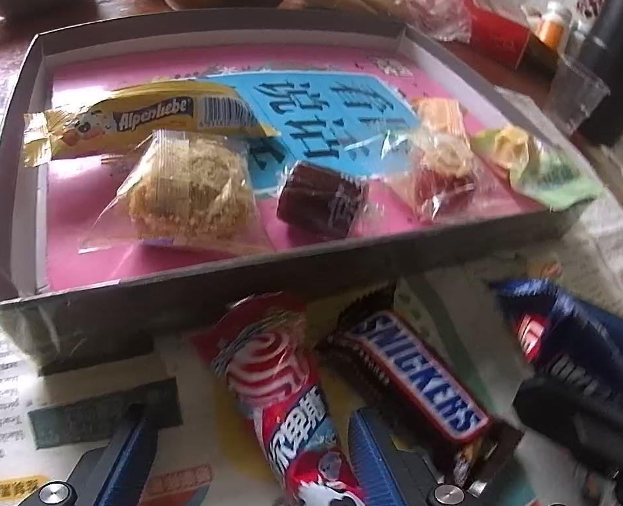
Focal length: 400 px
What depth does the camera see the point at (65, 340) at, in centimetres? 10.5 cm
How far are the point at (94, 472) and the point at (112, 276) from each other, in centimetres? 7.6 cm
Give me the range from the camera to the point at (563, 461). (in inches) 5.4 in
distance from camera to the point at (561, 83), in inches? 13.9 in
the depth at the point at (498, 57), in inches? 18.6 in
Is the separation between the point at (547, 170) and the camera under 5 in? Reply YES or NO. NO
